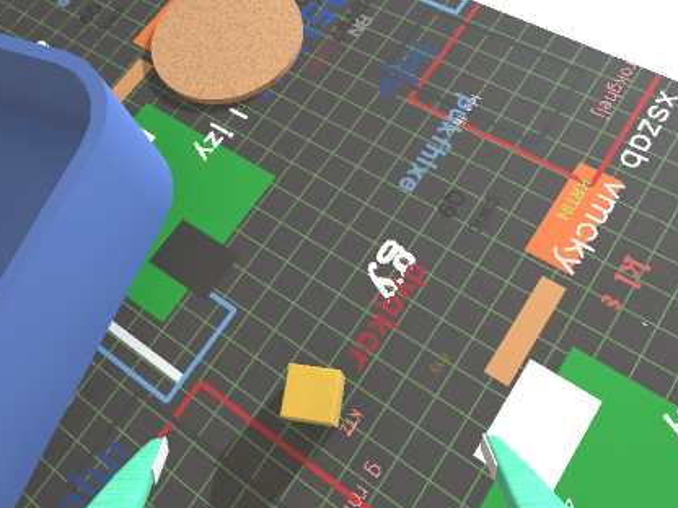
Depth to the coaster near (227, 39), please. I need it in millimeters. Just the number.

307

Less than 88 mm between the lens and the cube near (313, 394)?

No.

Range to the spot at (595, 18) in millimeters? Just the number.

1108

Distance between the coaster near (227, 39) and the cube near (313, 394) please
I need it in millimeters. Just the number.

217

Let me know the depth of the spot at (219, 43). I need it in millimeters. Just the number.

306

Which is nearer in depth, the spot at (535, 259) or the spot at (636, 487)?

spot at (636, 487)

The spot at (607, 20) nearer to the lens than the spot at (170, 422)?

No.

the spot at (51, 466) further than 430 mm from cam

No.

